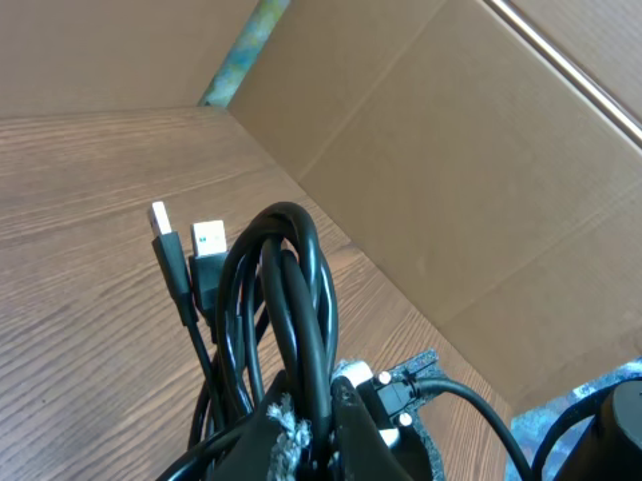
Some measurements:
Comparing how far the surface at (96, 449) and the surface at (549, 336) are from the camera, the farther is the surface at (549, 336).
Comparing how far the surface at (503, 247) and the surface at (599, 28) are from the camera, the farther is the surface at (503, 247).
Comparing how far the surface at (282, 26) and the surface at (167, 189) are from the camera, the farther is the surface at (282, 26).
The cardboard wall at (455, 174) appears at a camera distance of 69.4 centimeters.
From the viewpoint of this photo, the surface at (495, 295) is 72.4 centimeters away.
